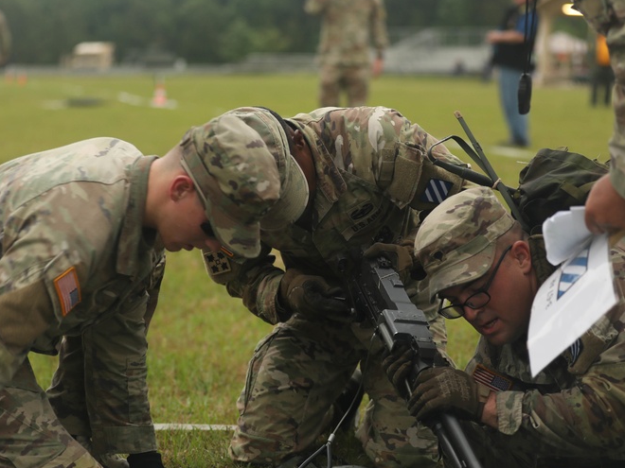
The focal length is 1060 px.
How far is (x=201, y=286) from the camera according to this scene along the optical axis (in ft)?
26.4

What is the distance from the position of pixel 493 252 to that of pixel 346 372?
154 cm

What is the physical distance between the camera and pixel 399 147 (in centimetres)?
431

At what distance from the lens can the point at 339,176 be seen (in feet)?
14.1

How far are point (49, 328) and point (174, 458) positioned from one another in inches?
51.5

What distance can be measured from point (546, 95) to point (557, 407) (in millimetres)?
34586

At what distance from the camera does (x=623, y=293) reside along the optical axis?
3301mm

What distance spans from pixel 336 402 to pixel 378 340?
805 millimetres

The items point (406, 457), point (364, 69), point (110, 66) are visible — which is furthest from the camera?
point (110, 66)

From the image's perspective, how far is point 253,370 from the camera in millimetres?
4902

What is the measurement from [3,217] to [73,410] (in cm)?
127

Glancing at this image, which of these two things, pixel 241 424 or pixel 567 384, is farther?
pixel 241 424

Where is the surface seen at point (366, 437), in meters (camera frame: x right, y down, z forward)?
(0.23, 0.87, 4.53)

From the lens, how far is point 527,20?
3.50 metres

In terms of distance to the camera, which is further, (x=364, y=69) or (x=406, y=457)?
(x=364, y=69)

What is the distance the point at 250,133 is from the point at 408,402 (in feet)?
3.54

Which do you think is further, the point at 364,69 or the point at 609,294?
the point at 364,69

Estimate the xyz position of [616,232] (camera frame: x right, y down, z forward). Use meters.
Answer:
(0.80, 0.00, 2.77)

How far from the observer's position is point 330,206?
4.36 metres

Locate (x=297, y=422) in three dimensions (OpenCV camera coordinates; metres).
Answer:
(-0.06, 0.83, 4.66)

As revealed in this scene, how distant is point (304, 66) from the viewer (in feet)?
221

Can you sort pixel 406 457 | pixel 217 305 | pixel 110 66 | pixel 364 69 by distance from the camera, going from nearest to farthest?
pixel 406 457, pixel 217 305, pixel 364 69, pixel 110 66

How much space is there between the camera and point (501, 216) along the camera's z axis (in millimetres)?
3575
